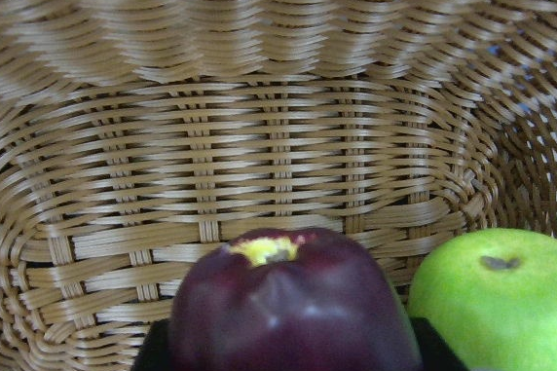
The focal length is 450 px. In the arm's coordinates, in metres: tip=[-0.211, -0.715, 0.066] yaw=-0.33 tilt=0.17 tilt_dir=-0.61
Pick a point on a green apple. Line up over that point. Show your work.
Green apple: pixel (489, 287)
Going straight down, the gripper lands at: (287, 336)
Gap right in the image ≈ 0.078 m
Gap up in the image ≈ 0.011 m
Image right, in the arm's axes = (cos(yaw), sin(yaw)) = (cos(-0.33), sin(-0.33)) = (0.946, -0.324)
Image up, in the arm's axes = (-sin(yaw), cos(yaw)) = (0.324, 0.946)
Move = gap right · image right + gap up · image up = 0.078 · (0.946, -0.324) + 0.011 · (0.324, 0.946) = (0.077, -0.015) m
New position = tip + move = (-0.211, -0.715) + (0.077, -0.015) = (-0.134, -0.730) m
Distance to move = √(0.077² + (-0.015)²) = 0.078 m
Lined up before moving (within 0.02 m)? 0.078 ≥ 0.02, so no
